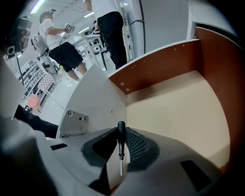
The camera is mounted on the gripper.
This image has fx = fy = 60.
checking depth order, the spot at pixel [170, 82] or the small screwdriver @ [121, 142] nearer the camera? The small screwdriver @ [121, 142].
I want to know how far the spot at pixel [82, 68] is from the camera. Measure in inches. 29.6 in.
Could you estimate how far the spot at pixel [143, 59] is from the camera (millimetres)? 117 mm.
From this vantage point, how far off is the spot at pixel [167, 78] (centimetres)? 15.0 cm.
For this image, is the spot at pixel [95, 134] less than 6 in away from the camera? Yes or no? Yes.
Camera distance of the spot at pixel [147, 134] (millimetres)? 66 mm.
